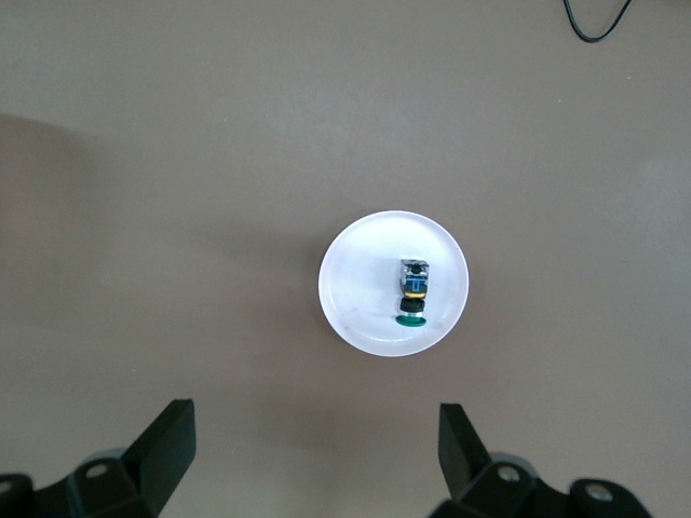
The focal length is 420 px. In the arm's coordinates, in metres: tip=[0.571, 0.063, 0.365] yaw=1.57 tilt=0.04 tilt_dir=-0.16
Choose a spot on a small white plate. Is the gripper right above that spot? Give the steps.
Small white plate: at (361, 264)
Going straight down, the gripper lands at: (338, 262)
Error right in the picture ~ 0.028 m
Error up in the picture ~ -0.003 m
Picture right, in the arm's axes = (cos(yaw), sin(yaw)) = (cos(1.57), sin(1.57)) = (0.001, 1.000)
Picture up, in the arm's axes = (-sin(yaw), cos(yaw)) = (-1.000, 0.001)
Move = error right * picture right + error up * picture up = 0.028 * (0.001, 1.000) + (-0.003) * (-1.000, 0.001) = (0.003, 0.028) m
Goal = tip + move = (0.571, 0.063) + (0.003, 0.028) = (0.574, 0.091) m
Length of the move = sqrt(0.003**2 + 0.028**2) = 0.028 m
Lined up (within 0.02 m)? 0.028 >= 0.02, so no
